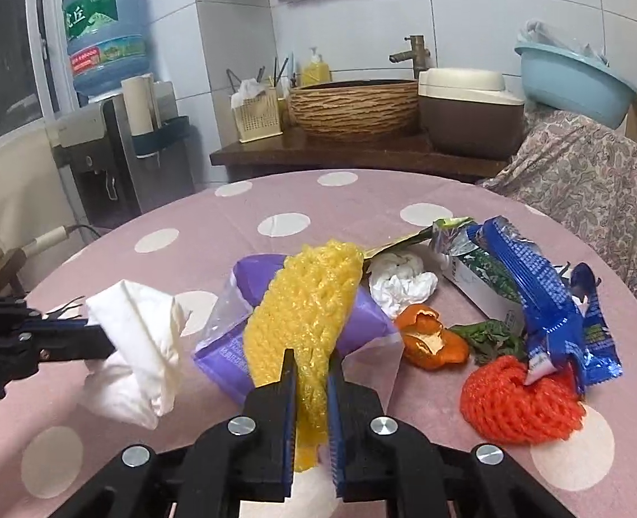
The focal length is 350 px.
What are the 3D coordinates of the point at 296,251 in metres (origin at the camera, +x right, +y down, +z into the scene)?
(-0.025, -0.008, 0.391)

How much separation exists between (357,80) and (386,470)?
3.861ft

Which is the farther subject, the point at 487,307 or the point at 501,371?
the point at 487,307

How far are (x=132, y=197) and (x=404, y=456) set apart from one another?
3.400 feet

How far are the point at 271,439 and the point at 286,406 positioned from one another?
0.041 ft

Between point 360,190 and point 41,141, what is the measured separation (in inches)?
42.42

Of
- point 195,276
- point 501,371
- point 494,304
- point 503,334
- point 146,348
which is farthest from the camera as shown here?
point 195,276

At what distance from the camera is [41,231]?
34.46 inches

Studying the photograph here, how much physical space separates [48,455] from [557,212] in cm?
88.7

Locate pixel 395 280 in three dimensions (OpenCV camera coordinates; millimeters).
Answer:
(62, 17, 274)

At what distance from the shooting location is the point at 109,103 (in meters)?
0.740

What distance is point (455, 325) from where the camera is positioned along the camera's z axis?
0.809ft

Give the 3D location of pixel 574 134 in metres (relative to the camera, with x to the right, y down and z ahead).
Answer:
(0.521, -0.259, 0.524)

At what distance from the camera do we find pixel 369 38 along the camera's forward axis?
99.2 centimetres

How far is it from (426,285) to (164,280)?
11.18 inches

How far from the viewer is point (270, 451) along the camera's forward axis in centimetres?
7.1

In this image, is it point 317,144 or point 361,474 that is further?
point 317,144

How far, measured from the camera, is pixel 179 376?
15.0 cm

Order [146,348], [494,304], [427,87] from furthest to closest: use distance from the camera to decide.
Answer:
1. [427,87]
2. [494,304]
3. [146,348]

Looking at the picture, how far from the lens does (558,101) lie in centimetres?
58.1

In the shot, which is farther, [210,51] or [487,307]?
[210,51]

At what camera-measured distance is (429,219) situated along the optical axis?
0.426 metres

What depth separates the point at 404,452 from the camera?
0.067m
